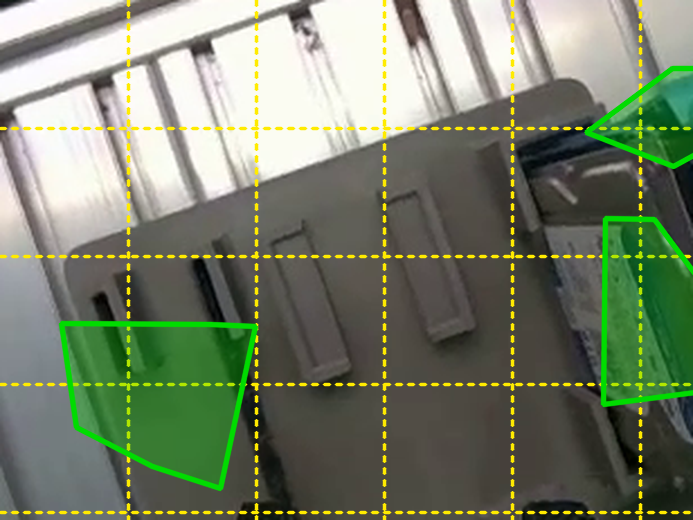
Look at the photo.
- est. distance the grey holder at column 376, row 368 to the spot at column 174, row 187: 0.102 metres
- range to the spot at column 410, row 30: 0.343 metres
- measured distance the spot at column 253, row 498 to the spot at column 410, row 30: 0.186 metres
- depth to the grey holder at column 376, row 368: 0.334 metres
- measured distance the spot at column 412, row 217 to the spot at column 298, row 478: 0.105 metres
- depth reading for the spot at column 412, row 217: 0.325 metres
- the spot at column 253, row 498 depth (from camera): 0.335 metres
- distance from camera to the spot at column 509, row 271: 0.332 metres
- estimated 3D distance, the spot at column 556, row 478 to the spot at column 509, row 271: 0.079 metres
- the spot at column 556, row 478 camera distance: 0.337 metres
